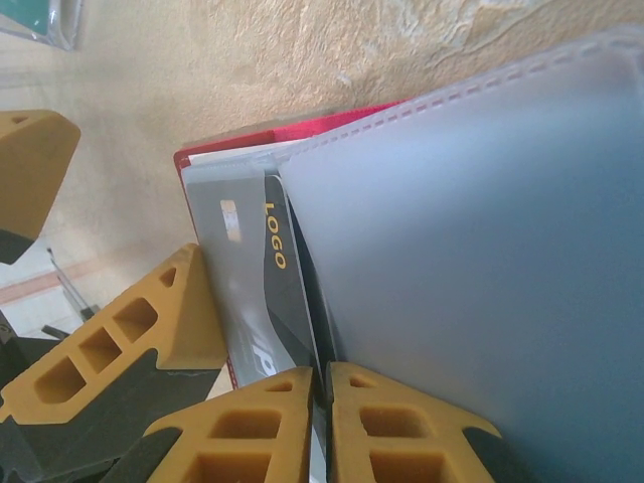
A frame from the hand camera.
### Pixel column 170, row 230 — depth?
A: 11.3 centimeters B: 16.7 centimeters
B: 16.7 centimeters

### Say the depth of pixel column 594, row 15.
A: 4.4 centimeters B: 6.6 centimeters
A: 4.4 centimeters

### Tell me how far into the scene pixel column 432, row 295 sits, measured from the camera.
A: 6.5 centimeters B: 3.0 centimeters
A: 6.5 centimeters

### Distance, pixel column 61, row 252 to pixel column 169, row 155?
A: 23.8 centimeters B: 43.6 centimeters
B: 43.6 centimeters

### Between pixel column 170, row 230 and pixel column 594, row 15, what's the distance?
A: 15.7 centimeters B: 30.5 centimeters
A: 15.7 centimeters

